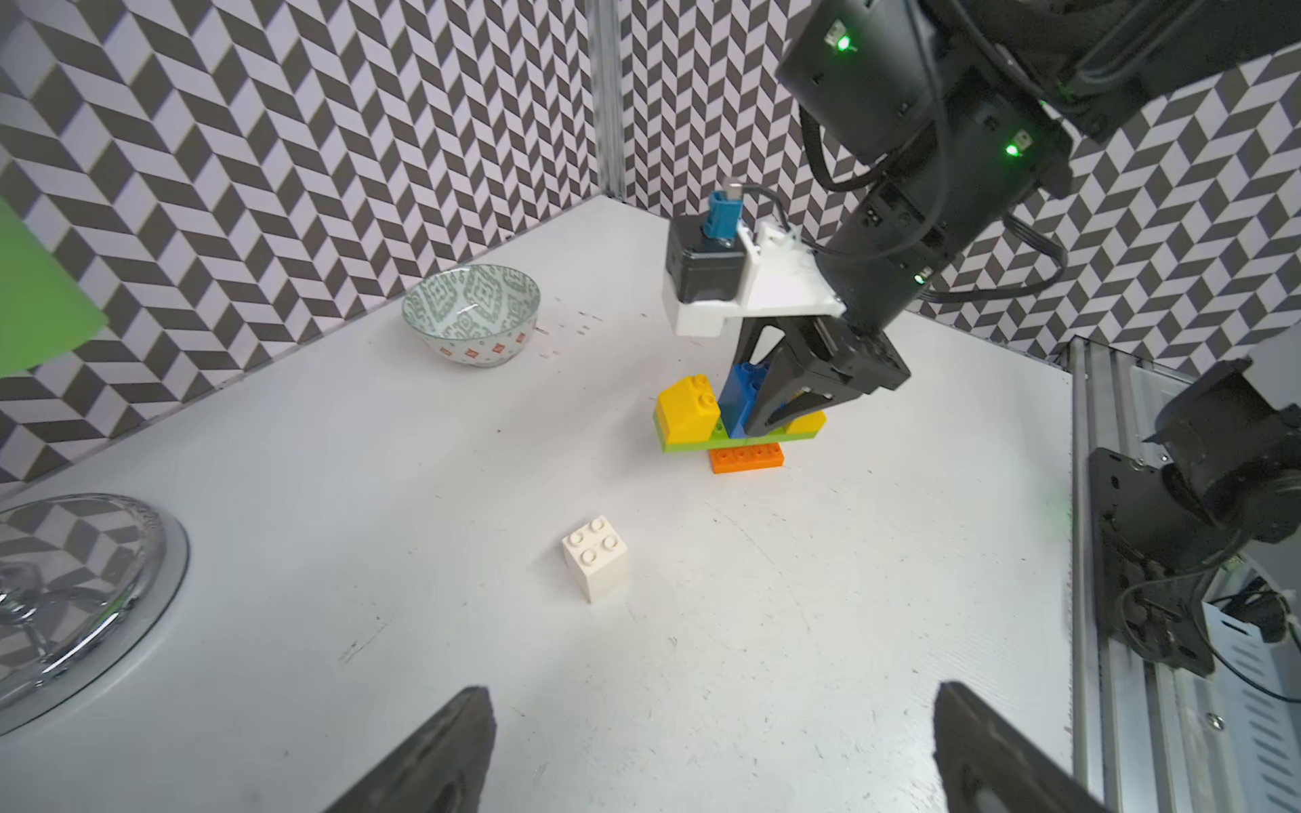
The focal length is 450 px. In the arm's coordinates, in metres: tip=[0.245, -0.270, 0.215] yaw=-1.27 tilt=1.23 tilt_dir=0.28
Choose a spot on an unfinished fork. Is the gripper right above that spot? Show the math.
Unfinished fork: at (709, 438)
Where the gripper would land: below the picture
Offset right in the picture ≈ 0.028 m
Offset up in the picture ≈ 0.197 m
Picture right, in the arm's axes = (cos(yaw), sin(yaw)) = (cos(-1.27), sin(-1.27)) = (0.296, -0.955)
Picture up, in the arm's axes = (-sin(yaw), cos(yaw)) = (0.955, 0.296)
Move = offset right * picture right + offset up * picture up = 0.028 * (0.296, -0.955) + 0.197 * (0.955, 0.296) = (0.196, 0.032) m
Target = tip + move = (0.245, -0.270) + (0.196, 0.032) = (0.441, -0.238) m
Length of the move = sqrt(0.196^2 + 0.032^2) = 0.199 m
Lined up (within 0.02 m)? 0.199 >= 0.02, so no
